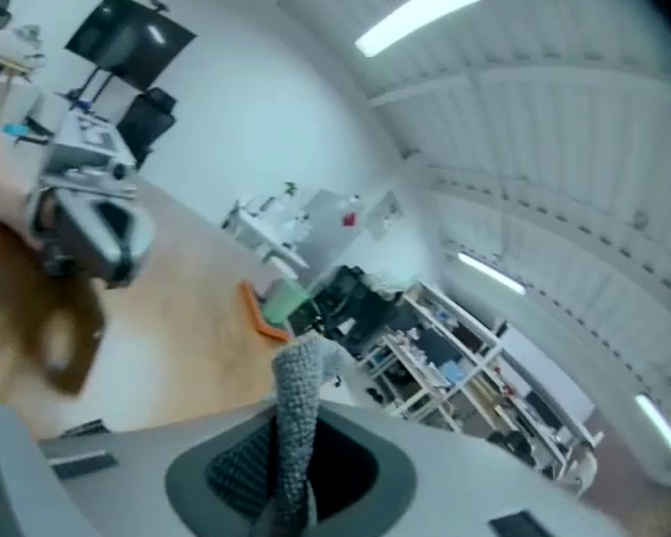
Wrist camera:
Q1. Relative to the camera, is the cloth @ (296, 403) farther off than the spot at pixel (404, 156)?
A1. no

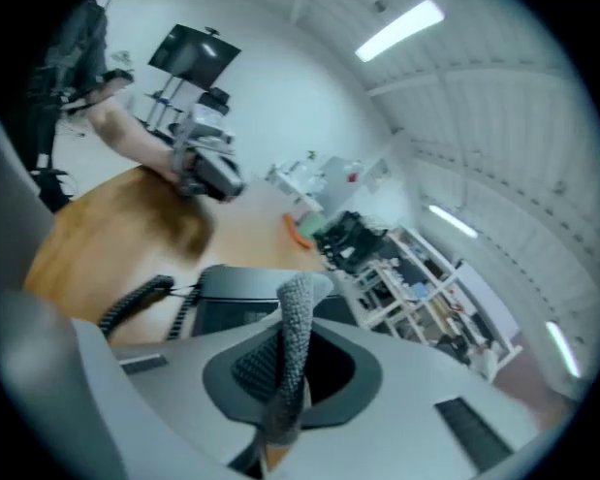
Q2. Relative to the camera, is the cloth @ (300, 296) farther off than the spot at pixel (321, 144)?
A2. no

